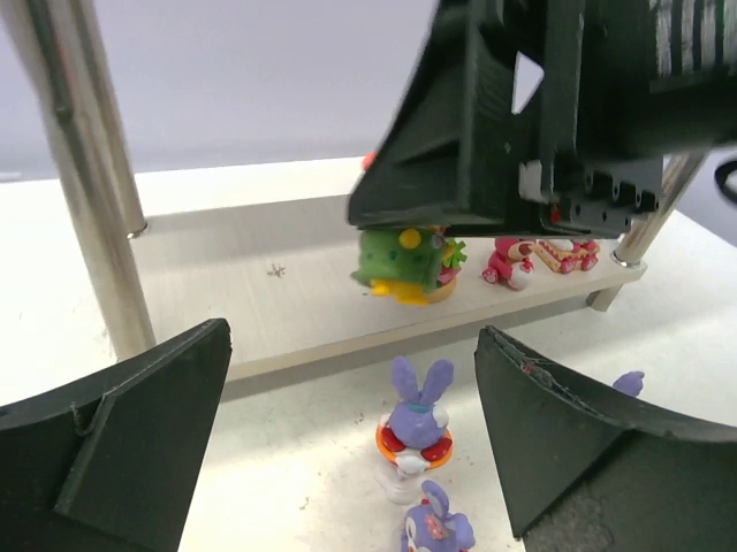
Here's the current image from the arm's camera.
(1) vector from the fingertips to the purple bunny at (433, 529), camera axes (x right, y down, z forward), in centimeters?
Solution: (4.3, 12.2, 10.1)
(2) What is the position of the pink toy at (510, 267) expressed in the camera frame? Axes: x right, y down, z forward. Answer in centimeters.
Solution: (12.6, -1.2, 39.5)
